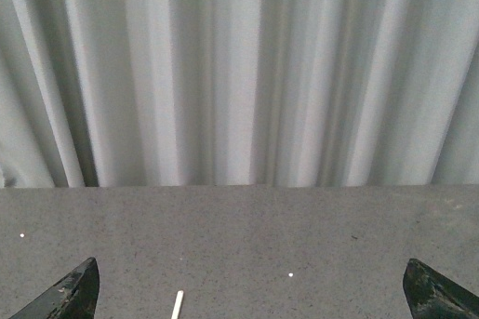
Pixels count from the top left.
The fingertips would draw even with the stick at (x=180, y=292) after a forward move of 0.26 m.
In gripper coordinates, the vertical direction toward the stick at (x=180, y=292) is down.
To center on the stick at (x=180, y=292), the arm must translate left.
